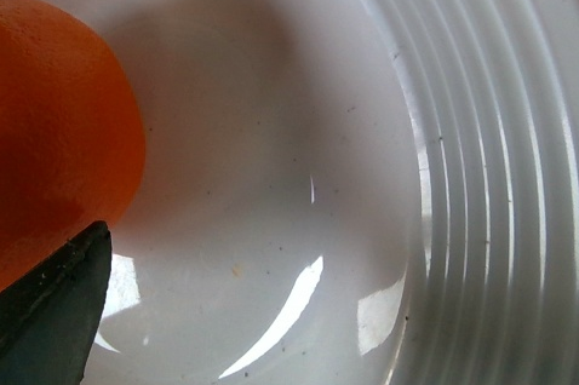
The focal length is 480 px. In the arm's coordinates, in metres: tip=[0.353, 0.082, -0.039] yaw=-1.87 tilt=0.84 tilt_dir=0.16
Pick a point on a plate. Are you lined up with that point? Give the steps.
Plate: at (380, 220)
Spot straight below the gripper: (326, 238)
Error right in the image ≈ 0.014 m
Error up in the image ≈ 0.004 m
Image right, in the arm's axes = (cos(yaw), sin(yaw)) = (cos(-1.87), sin(-1.87)) = (-0.295, -0.956)
Image up, in the arm's axes = (-sin(yaw), cos(yaw)) = (0.956, -0.295)
Move = error right × image right + error up × image up = 0.014 × (-0.295, -0.956) + 0.004 × (0.956, -0.295) = (0.000, -0.015) m
Goal = tip + move = (0.353, 0.082) + (0.000, -0.015) = (0.353, 0.067) m
Length of the move = √(0.000² + (-0.015)²) = 0.015 m
Lined up (within 0.02 m)? 0.015 < 0.02, so yes
